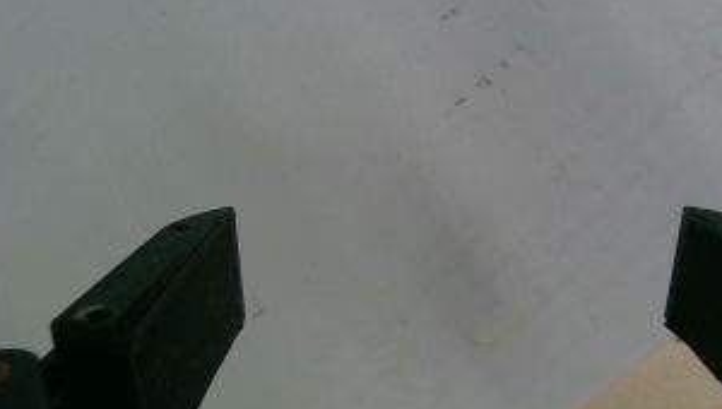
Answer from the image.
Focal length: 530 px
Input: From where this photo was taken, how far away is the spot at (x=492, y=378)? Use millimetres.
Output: The spot at (x=492, y=378) sits about 189 millimetres away.
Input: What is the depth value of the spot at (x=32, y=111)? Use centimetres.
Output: Approximately 20.5 centimetres.
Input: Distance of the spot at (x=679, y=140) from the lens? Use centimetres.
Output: About 18.0 centimetres from the camera.
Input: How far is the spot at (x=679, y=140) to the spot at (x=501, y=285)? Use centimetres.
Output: Roughly 8.3 centimetres.
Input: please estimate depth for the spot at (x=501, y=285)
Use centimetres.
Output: The depth is 18.8 centimetres.
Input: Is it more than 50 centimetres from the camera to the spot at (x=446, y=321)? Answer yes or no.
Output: No
